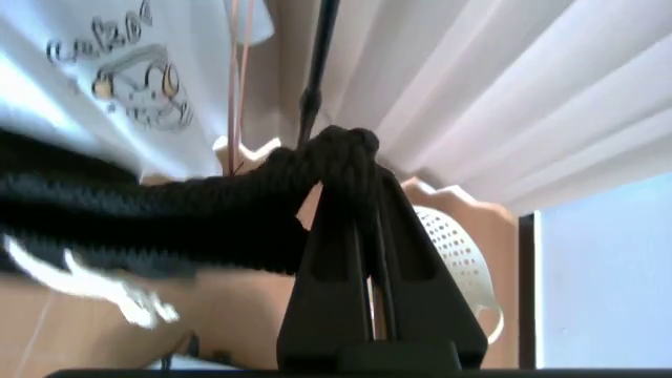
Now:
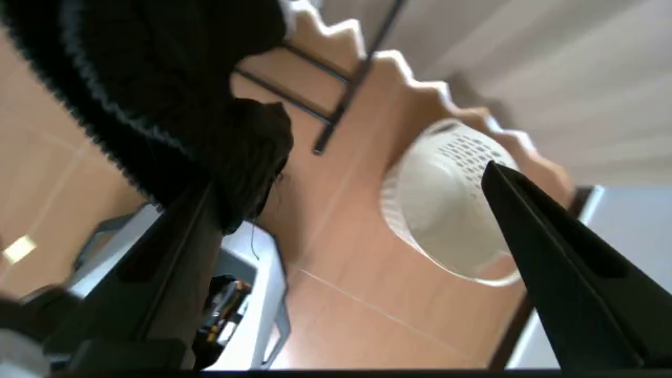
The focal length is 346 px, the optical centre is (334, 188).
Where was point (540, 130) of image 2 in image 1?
[468, 180]
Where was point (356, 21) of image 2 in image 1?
[277, 139]
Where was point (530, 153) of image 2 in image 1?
[468, 200]
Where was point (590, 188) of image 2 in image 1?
[532, 215]
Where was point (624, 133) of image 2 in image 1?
[531, 166]
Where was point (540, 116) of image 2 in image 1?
[461, 171]
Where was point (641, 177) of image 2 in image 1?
[563, 195]
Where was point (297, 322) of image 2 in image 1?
out of view
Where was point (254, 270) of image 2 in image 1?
out of view
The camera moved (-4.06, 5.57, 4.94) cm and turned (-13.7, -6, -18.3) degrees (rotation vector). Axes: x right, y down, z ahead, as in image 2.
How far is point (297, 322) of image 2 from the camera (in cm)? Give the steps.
In image 1: out of view, so can't triangulate
Estimated depth ≈ 122.4 cm
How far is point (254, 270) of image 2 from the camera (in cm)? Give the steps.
In image 1: out of view, so can't triangulate
Estimated depth ≈ 97.0 cm
